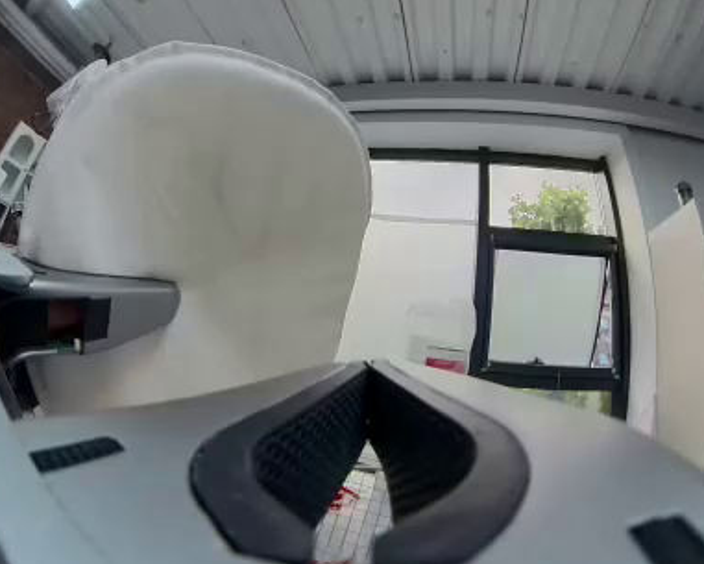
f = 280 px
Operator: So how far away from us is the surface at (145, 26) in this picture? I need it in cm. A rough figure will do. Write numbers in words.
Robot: One hundred thirty-six centimetres
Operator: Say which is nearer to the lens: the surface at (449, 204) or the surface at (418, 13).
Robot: The surface at (418, 13)
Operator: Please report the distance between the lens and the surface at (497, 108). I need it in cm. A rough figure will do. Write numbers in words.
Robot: One hundred forty-five centimetres
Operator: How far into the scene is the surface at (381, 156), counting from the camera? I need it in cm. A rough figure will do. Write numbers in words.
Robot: Two hundred three centimetres
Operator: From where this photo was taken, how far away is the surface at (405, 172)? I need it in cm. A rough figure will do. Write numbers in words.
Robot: One hundred ninety-six centimetres
